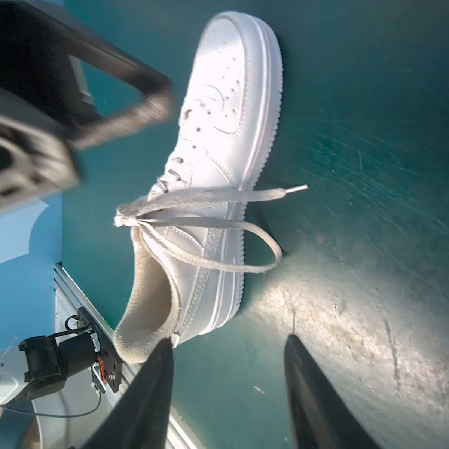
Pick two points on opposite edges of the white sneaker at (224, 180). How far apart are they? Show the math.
Actual span ≈ 25.8 cm
Edges: (136, 362), (281, 63)
Span in pixels = √((281 - 136)² + (362 - 63)²) = 332 px
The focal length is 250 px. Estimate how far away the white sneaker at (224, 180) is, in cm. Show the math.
Distance from the camera = focal length · actual span / span in pixels = 250 · 25.8 / 332 = 19.4 cm
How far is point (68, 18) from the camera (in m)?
0.116
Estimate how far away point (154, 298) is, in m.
0.222
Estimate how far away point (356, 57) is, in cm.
18.2
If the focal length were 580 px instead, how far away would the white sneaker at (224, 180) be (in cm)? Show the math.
Distance from the camera = focal length · actual span / span in pixels = 580 · 25.8 / 332 = 45.1 cm
